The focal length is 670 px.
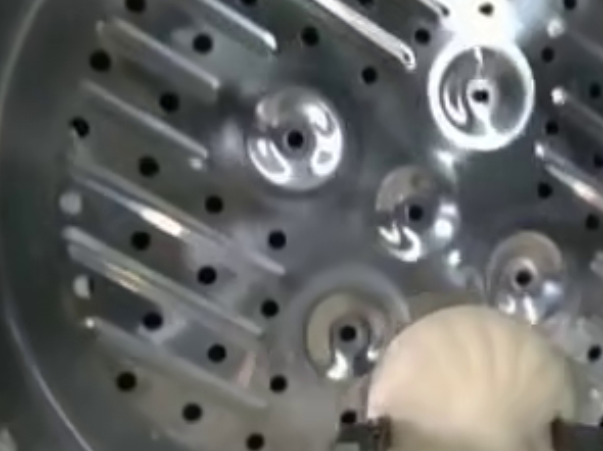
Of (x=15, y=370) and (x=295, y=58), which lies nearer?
(x=15, y=370)

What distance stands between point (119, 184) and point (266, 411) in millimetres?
93

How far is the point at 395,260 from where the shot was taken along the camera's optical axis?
24.8cm

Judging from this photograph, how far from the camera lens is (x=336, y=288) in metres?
0.247

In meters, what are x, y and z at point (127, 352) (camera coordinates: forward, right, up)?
(0.244, -0.058, -0.044)

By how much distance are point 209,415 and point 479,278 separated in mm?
111

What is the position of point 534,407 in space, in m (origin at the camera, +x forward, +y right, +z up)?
(0.214, 0.078, -0.062)

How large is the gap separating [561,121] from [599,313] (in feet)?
0.260

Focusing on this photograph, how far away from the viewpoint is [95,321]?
0.243 meters

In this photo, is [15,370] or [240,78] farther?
[240,78]

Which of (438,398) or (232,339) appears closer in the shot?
(438,398)

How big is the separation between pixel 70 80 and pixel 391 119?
0.106 m

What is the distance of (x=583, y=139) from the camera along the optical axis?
25.3 cm

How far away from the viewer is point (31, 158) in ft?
0.769

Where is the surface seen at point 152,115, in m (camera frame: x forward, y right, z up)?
(0.242, -0.048, 0.036)

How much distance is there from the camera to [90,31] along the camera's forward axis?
238 mm

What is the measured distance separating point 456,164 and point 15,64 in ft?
0.478

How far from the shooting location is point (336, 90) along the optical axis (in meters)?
0.246

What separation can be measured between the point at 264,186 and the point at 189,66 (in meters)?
0.047

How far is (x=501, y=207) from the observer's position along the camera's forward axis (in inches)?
9.87

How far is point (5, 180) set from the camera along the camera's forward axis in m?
0.228
